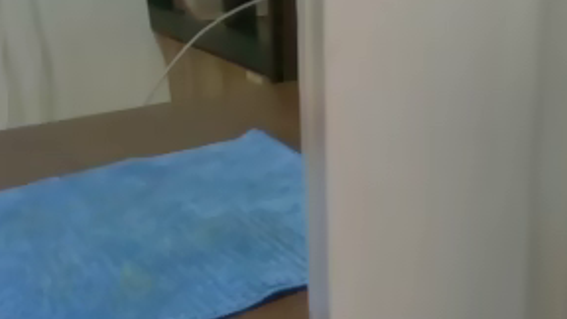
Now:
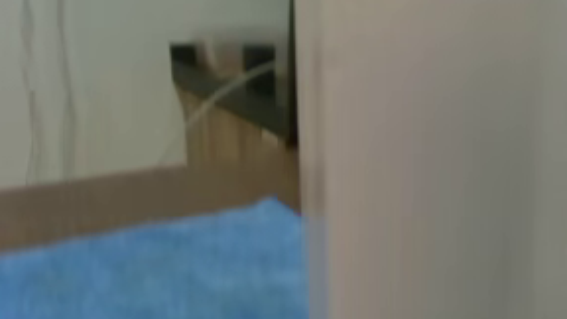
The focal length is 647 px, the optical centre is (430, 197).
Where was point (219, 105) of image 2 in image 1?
[201, 48]
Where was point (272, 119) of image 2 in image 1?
[256, 59]
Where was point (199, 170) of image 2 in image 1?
[181, 107]
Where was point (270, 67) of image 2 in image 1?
[251, 7]
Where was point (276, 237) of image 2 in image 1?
[263, 166]
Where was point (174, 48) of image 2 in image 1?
out of view
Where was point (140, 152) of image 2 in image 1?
[123, 103]
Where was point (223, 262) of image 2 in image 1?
[208, 192]
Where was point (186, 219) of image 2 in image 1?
[168, 154]
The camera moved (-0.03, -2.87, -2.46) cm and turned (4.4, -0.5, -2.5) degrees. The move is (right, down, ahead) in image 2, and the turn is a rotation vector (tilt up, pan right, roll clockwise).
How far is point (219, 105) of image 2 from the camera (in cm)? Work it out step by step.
Match in image 1: (201, 48)
Lens distortion: small
Corrected for the turn = (201, 48) rotated by (-4.4, 0.5, 2.5) degrees = (216, 90)
Shift in y = 90 − 105 = -15 px
Pixels from centre = 90 − 197 = -107 px
Depth = (focal length × move down − pixels from centre × move ahead) ÷ shift = (647 × (-2.87) − (-107) × (-2.46)) ÷ (-15) = (-1856.89 − 263.22) ÷ (-15) = -2120.11 ÷ (-15) = 141.3 cm
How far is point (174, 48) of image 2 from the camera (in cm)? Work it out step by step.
Match in image 1: out of view, so can't triangulate
Depth ≈ 162.7 cm
